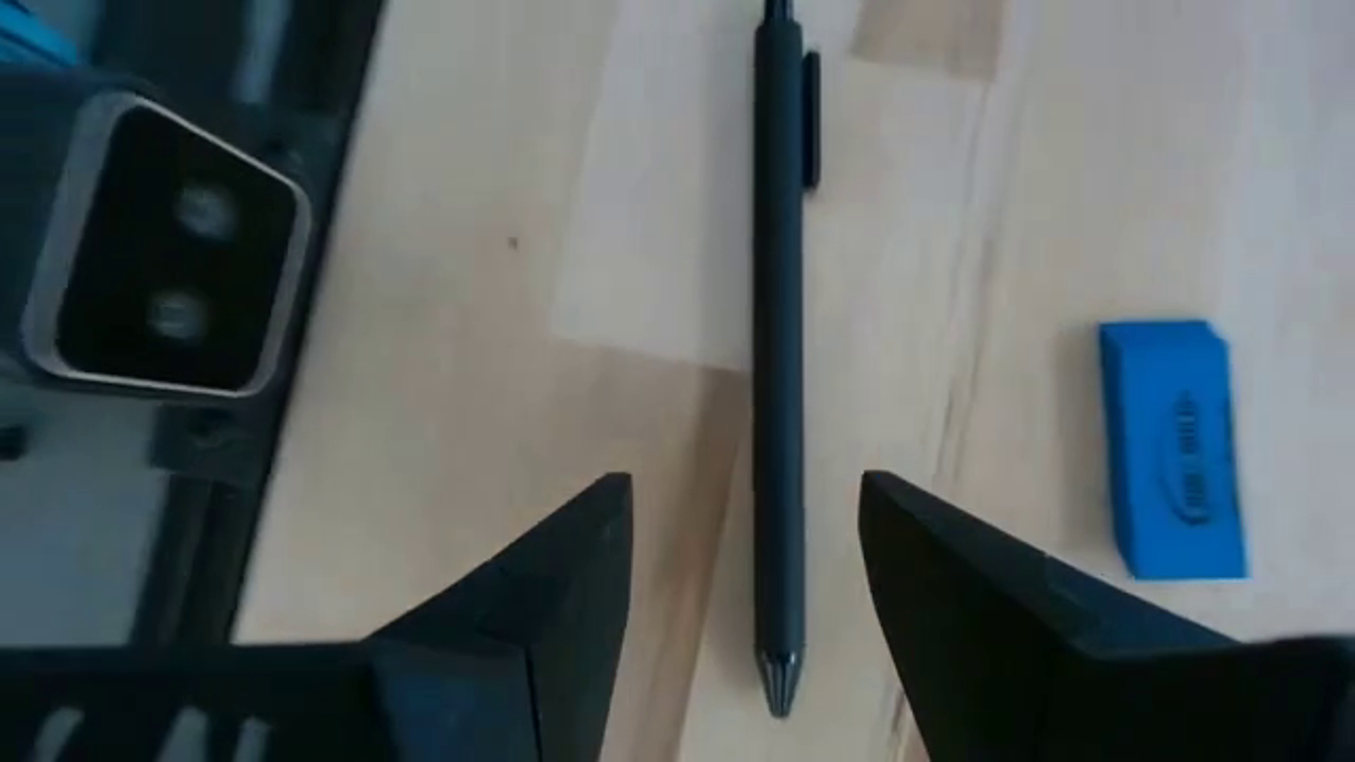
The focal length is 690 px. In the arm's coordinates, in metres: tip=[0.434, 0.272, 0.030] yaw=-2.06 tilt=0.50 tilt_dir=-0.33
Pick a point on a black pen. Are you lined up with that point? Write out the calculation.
Black pen: at (782, 360)
Going straight down, the gripper lands at: (756, 494)
Gap right in the picture ≈ 0.006 m
Gap up in the picture ≈ 0.026 m
Picture right, in the arm's axes = (cos(yaw), sin(yaw)) = (cos(-2.06), sin(-2.06)) = (-0.470, -0.883)
Picture up, in the arm's axes = (-sin(yaw), cos(yaw)) = (0.883, -0.470)
Move = gap right × picture right + gap up × picture up = 0.006 × (-0.470, -0.883) + 0.026 × (0.883, -0.470) = (0.020, -0.018) m
Target = tip + move = (0.434, 0.272) + (0.020, -0.018) = (0.454, 0.254) m
Length of the move = √(0.020² + (-0.018)²) = 0.027 m
Lined up (within 0.02 m)? 0.027 ≥ 0.02, so no
